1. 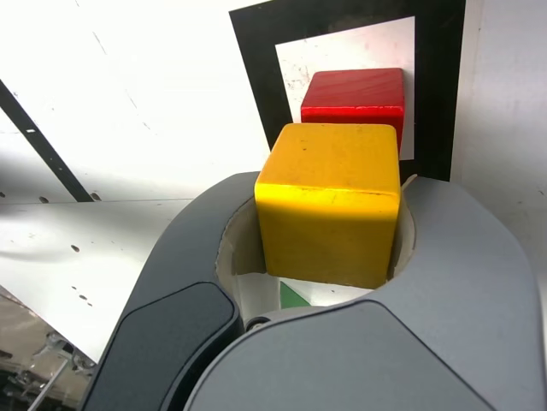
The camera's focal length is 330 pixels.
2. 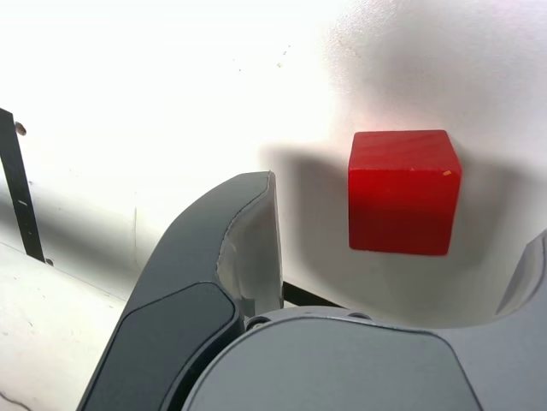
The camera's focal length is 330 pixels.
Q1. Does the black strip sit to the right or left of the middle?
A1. left

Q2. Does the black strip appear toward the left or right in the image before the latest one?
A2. left

